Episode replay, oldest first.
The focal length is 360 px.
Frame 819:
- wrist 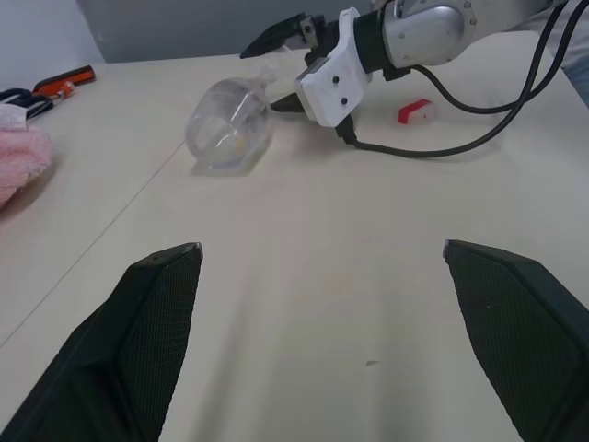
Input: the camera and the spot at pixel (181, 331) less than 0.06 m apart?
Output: no
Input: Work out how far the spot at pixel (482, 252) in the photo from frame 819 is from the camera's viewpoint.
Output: 0.085 m.
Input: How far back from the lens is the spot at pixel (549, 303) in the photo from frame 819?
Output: It's roughly 0.065 m from the lens.
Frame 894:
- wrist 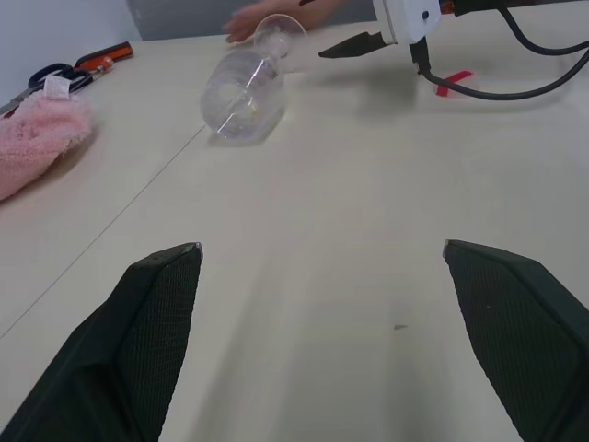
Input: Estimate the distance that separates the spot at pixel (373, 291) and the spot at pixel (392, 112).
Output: About 0.204 m, straight-line.
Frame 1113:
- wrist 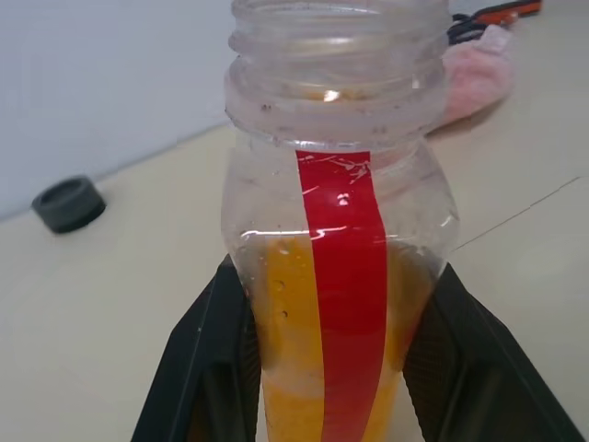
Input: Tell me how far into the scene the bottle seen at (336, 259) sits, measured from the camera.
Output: Looks like 0.059 m.
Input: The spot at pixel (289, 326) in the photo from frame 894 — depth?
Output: 0.191 m.
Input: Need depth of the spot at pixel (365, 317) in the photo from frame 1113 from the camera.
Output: It's about 0.062 m away.
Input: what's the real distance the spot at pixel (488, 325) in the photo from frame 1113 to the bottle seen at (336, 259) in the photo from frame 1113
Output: About 0.031 m.
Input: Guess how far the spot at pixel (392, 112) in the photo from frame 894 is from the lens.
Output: I'd say 0.340 m.
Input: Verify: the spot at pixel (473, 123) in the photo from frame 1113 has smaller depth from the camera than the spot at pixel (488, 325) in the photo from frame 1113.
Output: no
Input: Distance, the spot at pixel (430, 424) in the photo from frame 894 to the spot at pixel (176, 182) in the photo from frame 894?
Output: Somewhere around 0.258 m.
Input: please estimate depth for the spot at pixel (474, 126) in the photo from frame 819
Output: About 0.334 m from the camera.
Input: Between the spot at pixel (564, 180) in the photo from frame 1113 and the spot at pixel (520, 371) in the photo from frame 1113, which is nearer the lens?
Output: The spot at pixel (520, 371) in the photo from frame 1113 is the nearer one.
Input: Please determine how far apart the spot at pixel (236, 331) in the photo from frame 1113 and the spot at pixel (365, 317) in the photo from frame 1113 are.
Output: They're about 0.022 m apart.
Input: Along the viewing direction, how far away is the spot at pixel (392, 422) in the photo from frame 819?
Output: It's 0.162 m away.
